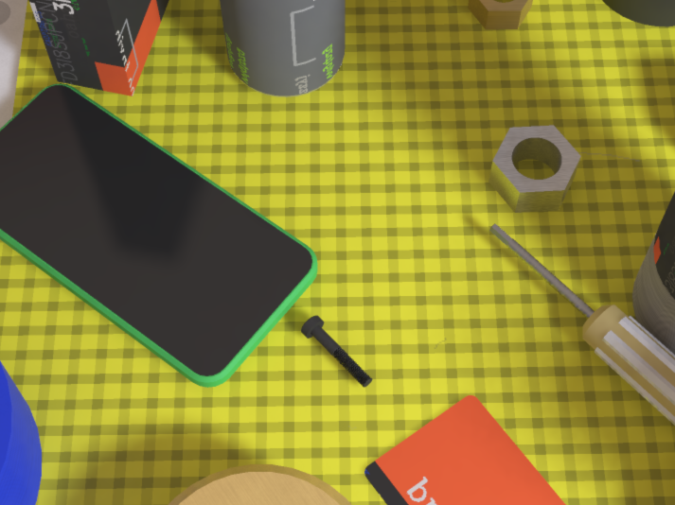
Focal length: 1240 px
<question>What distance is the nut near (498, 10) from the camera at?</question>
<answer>556 mm</answer>
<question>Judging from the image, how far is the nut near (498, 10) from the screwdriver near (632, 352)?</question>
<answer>174 mm</answer>
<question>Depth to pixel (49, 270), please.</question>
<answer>503 mm</answer>
